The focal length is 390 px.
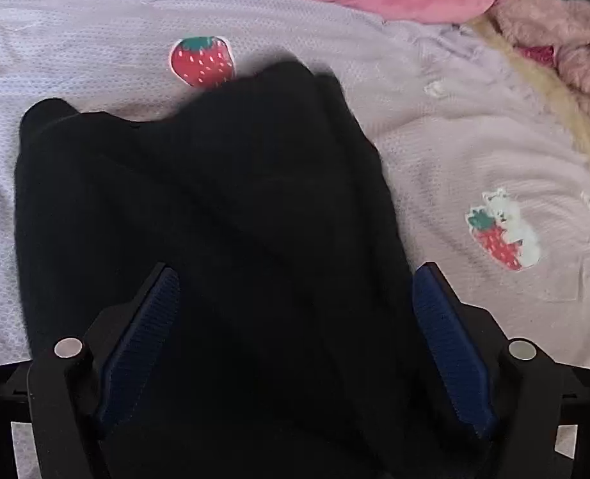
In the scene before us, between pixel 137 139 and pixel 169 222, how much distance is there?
5.8 centimetres

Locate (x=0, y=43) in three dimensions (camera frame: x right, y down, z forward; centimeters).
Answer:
(-26.5, -16.0, 24.4)

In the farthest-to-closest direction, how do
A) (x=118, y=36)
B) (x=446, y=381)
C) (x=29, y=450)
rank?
(x=118, y=36)
(x=29, y=450)
(x=446, y=381)

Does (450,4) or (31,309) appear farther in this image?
(450,4)

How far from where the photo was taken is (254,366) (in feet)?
0.543

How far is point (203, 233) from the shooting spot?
0.187 meters

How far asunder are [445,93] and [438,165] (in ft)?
0.461

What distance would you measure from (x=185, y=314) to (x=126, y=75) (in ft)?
0.704

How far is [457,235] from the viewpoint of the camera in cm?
31.8

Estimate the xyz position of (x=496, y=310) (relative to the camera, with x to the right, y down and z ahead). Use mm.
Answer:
(163, 63, 289)

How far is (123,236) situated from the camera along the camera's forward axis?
18.2cm

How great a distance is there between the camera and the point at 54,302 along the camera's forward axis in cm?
16.0

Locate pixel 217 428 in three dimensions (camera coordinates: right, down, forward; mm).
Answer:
(-32, 82, 154)

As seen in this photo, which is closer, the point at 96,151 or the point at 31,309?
the point at 31,309

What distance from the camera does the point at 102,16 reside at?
0.980ft

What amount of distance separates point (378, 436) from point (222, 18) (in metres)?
0.380

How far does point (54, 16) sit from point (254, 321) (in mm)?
339

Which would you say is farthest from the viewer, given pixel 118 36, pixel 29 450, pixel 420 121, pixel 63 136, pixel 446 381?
pixel 420 121

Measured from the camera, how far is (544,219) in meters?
0.377

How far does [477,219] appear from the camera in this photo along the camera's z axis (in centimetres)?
34.0

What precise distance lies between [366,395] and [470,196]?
0.871 feet

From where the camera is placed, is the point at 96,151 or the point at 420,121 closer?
the point at 96,151

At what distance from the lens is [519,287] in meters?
0.312
